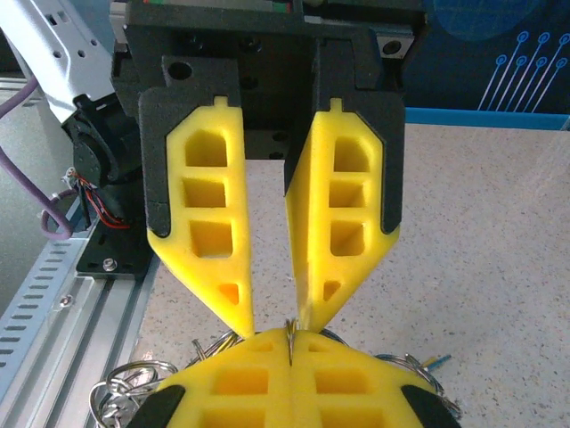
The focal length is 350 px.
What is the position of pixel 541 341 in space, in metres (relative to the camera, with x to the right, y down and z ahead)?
(0.247, 0.120, 0.335)

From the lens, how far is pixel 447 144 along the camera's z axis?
574mm

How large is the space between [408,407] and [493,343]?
1.111 feet

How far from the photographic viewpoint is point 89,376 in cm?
29.1

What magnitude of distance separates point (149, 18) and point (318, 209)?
0.067 m

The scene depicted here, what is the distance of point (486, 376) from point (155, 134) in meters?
0.346

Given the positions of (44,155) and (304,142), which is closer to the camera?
(304,142)

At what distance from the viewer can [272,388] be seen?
6.3 centimetres

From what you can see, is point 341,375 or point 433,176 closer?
point 341,375

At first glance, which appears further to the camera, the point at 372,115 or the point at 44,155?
the point at 44,155

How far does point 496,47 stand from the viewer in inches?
23.65

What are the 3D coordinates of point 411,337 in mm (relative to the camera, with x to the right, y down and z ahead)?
(119, 114, 331)

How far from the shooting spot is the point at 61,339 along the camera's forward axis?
1.020 feet

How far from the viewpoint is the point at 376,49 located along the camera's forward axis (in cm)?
10.0

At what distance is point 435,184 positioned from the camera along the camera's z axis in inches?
19.59

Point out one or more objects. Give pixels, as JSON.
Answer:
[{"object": "keyring", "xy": [290, 330]}]

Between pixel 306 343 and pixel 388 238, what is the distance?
0.037m

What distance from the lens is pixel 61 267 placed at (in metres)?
0.365
